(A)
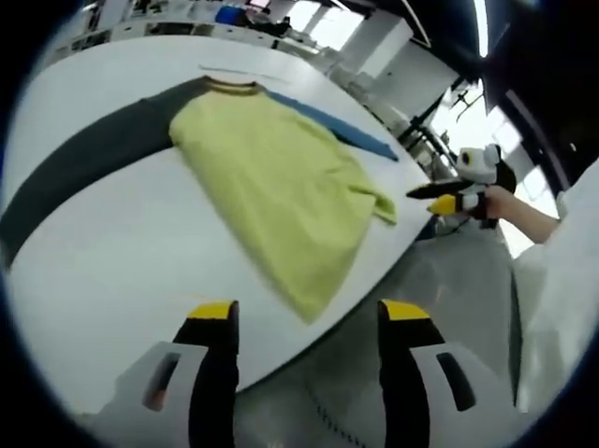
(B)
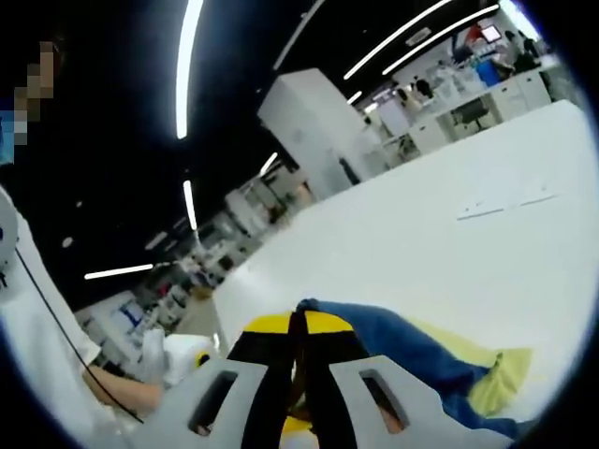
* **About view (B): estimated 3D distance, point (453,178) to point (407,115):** 204 centimetres.
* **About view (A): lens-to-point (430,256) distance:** 31 centimetres.
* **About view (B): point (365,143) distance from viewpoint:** 250 centimetres.
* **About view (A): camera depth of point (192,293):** 12 centimetres.
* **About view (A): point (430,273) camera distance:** 29 centimetres.
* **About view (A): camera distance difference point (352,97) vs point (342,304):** 285 centimetres.
